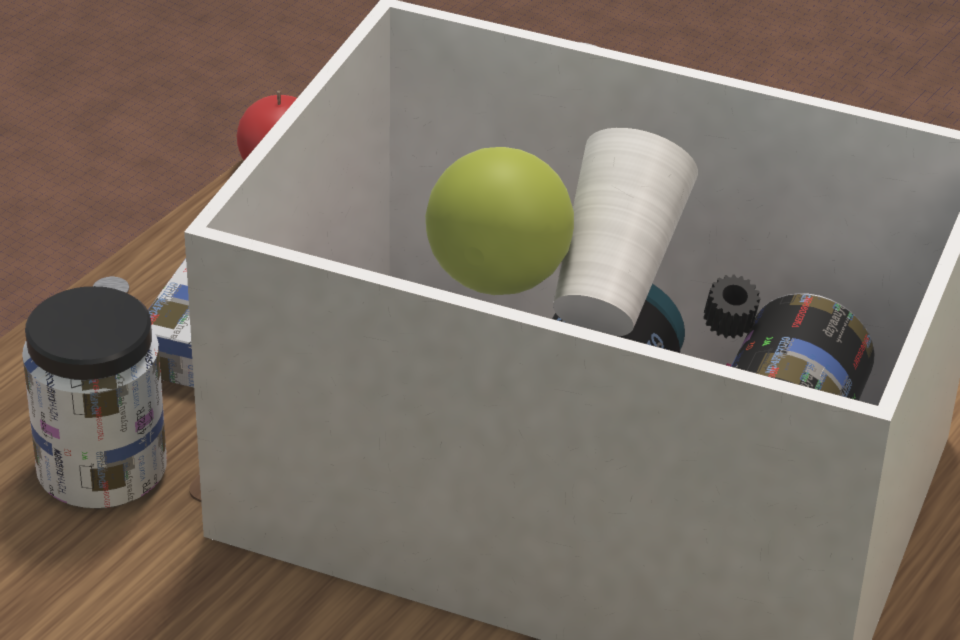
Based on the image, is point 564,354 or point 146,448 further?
point 146,448

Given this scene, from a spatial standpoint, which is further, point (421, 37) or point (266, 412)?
point (421, 37)

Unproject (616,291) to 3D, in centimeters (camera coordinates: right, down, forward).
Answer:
(7.4, -1.5, 131.4)

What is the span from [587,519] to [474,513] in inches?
2.63

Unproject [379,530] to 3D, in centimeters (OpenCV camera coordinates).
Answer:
(-5.6, 11.7, 134.9)

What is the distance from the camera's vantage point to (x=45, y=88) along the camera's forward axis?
3.385 metres

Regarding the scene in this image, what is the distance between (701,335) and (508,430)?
0.277 m

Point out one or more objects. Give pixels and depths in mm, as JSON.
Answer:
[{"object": "cup", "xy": [621, 227], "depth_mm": 1325}]

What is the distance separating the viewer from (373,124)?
147.9 cm

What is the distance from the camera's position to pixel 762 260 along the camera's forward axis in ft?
4.787

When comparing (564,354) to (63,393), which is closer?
(564,354)

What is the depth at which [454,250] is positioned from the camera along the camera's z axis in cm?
130.7

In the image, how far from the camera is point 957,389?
1.470 m

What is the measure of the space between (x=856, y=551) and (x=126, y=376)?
1.398 ft

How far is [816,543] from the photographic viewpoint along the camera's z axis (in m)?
1.231

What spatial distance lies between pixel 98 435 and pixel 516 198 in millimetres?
286

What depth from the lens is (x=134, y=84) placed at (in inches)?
133.82

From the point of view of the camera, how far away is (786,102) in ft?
4.551
